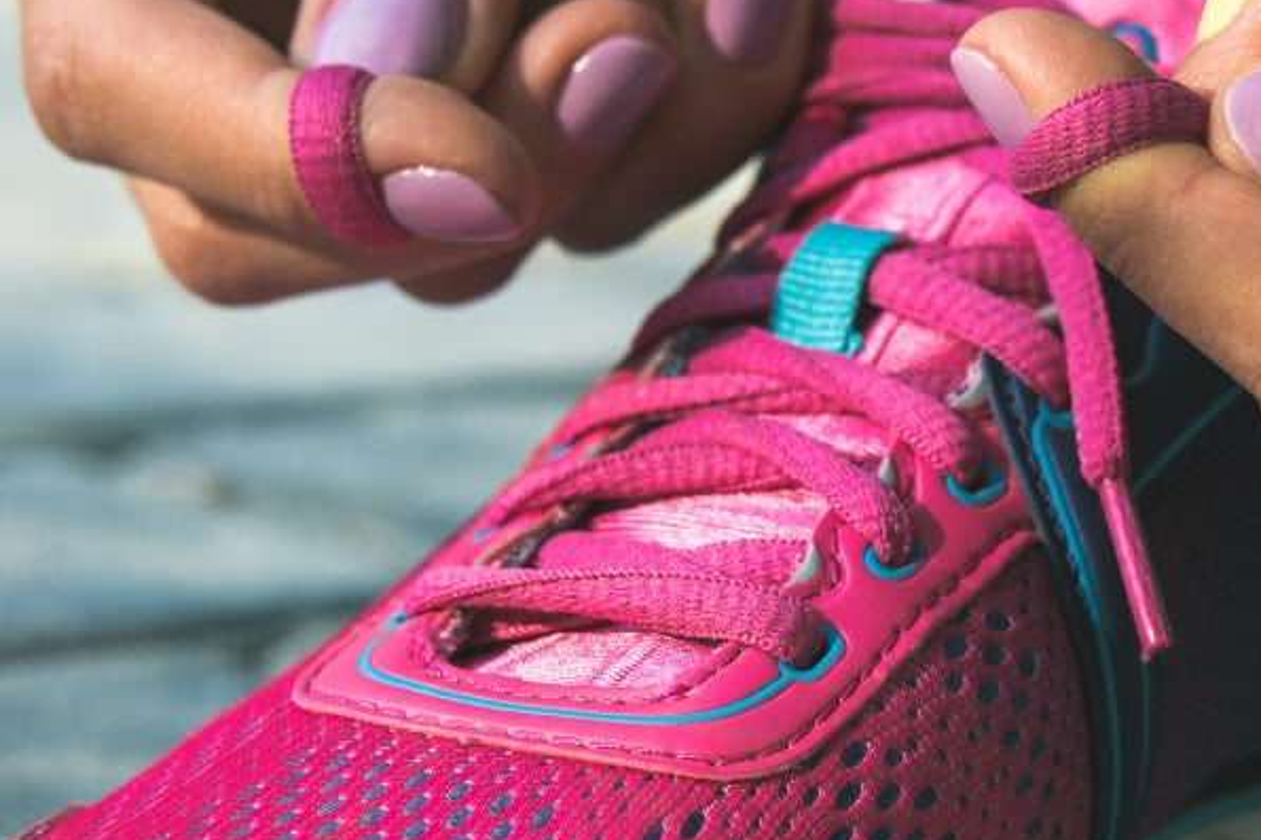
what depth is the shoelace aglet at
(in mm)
roughly 332 millimeters
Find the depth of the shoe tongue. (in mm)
roughly 356 millimeters
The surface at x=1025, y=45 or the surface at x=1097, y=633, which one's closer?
the surface at x=1025, y=45
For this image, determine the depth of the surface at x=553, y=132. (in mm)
roughly 390 millimeters
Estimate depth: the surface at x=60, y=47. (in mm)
roughly 387 millimeters
